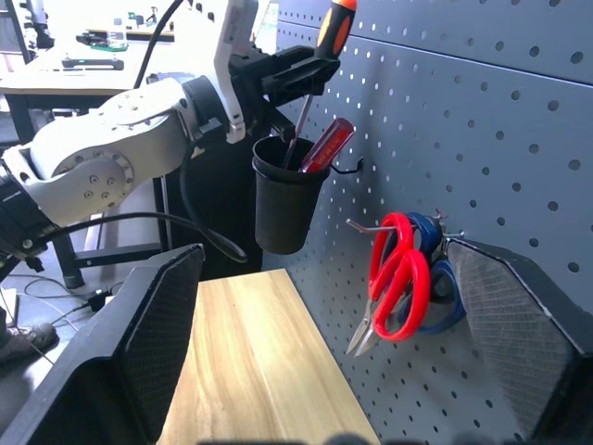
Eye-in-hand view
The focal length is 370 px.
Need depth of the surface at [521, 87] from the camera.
20.0 cm

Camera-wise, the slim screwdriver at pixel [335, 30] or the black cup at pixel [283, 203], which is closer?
the slim screwdriver

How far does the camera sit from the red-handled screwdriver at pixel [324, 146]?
33.3 cm

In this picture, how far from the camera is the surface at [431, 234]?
23.7 cm

